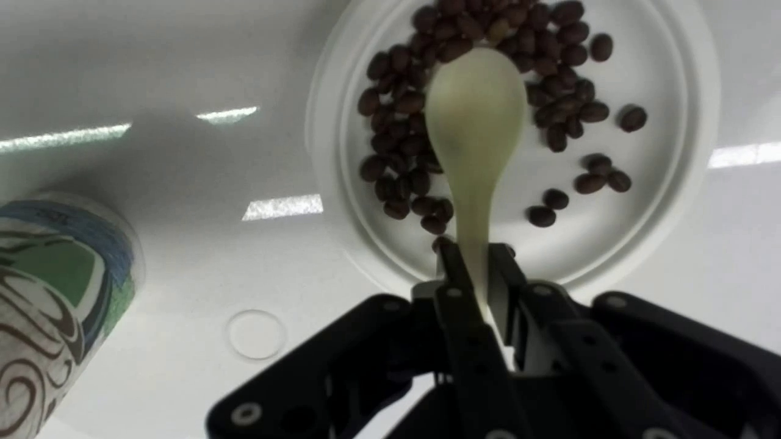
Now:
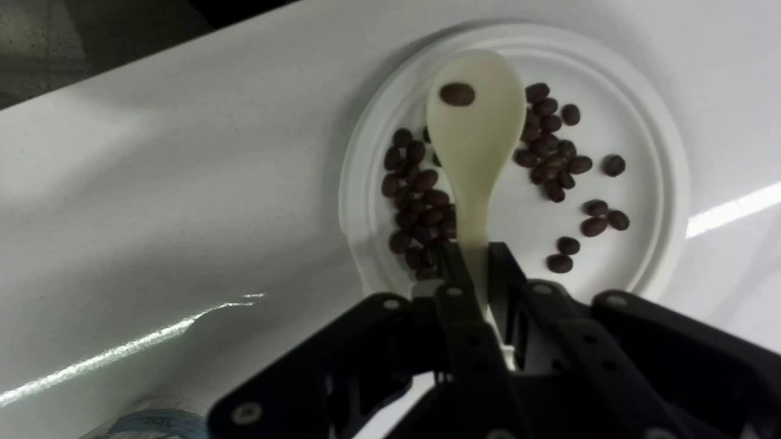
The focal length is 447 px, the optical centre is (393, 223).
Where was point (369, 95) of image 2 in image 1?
out of view
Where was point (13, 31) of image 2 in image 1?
out of view
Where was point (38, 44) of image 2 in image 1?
out of view
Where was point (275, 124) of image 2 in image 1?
out of view
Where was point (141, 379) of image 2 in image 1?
[41, 165]
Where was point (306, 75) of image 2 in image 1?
out of view
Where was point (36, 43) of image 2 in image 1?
out of view
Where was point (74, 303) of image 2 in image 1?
out of view
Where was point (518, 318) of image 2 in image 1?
on the gripper
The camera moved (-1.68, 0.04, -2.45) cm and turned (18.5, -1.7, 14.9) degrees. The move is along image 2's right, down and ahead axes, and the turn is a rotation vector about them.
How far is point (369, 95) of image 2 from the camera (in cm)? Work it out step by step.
In image 1: out of view, so can't triangulate
Depth ~ 19.5 cm
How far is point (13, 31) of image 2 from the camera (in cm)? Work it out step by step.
In image 1: out of view, so can't triangulate
Depth ~ 104.8 cm
